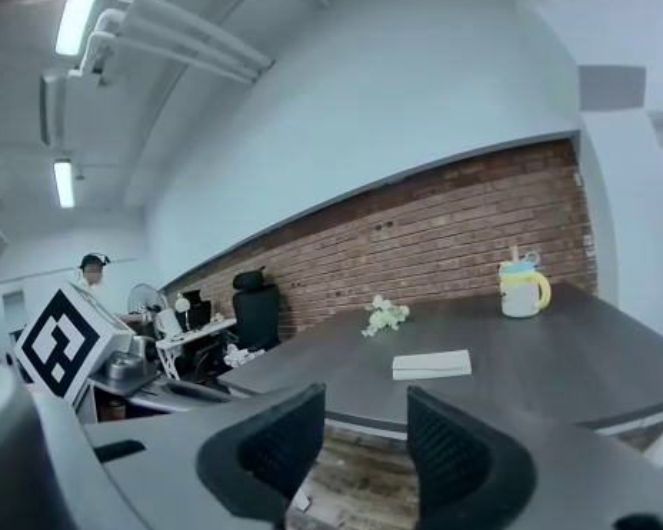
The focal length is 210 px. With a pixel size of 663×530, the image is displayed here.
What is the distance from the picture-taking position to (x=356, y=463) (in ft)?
2.771

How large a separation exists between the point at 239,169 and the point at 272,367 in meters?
1.640

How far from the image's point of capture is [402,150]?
98.1 centimetres

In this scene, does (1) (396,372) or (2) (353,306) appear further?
(2) (353,306)

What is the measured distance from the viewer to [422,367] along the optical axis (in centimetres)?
38.2

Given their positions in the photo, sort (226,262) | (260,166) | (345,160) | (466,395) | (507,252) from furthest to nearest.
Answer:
(226,262) > (260,166) > (345,160) > (507,252) > (466,395)

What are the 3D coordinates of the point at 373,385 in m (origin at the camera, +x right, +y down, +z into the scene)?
(0.085, 0.254, 0.411)

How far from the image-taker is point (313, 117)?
1249 mm

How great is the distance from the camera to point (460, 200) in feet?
3.156

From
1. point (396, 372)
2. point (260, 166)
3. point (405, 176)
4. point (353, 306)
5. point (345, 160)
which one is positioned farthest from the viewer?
point (260, 166)

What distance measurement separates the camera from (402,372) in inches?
15.80

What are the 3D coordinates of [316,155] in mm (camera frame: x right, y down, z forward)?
(-101, -667, 1264)

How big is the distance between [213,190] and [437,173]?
1937 mm

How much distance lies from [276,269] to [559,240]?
1840 millimetres

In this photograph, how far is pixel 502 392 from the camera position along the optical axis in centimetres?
25.4

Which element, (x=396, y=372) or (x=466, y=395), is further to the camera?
(x=396, y=372)

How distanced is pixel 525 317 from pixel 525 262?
0.166 m

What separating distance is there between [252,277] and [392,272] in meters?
1.078

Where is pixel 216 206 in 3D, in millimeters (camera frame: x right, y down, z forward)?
(-1086, -558, 1948)

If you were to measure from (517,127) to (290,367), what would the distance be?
1.311 m

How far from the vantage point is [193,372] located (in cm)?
151.8

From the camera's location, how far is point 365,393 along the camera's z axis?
0.388 meters

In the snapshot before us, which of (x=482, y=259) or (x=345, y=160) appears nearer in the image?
(x=482, y=259)
